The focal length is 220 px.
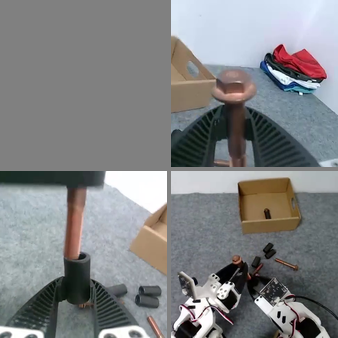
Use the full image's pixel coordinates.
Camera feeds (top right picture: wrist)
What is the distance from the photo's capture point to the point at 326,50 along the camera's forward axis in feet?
2.452

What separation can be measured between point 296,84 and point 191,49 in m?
0.351

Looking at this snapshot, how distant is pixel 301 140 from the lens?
51.1 centimetres

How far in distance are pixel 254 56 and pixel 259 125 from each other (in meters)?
0.638

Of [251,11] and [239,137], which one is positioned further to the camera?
[251,11]

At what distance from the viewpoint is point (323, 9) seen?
2.459ft

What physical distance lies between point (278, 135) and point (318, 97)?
0.709m

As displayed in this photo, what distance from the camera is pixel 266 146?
3.80 inches

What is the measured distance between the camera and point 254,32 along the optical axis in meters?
0.674

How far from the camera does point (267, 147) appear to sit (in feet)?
0.315

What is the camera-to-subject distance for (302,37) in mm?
817

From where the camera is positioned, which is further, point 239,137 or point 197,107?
point 197,107

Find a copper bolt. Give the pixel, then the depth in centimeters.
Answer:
[234, 98], 9.9 centimeters

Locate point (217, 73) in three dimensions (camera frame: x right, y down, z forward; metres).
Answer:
(-0.102, -0.029, 0.611)

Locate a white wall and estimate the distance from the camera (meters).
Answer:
[238,1], 0.574 meters

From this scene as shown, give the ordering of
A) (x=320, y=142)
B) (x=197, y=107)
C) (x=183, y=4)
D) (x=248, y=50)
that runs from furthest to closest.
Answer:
(x=248, y=50) > (x=320, y=142) > (x=183, y=4) > (x=197, y=107)

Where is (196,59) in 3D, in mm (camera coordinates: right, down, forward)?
(-127, -54, 480)

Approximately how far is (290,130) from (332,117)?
0.231 m

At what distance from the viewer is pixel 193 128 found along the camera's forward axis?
0.104 m
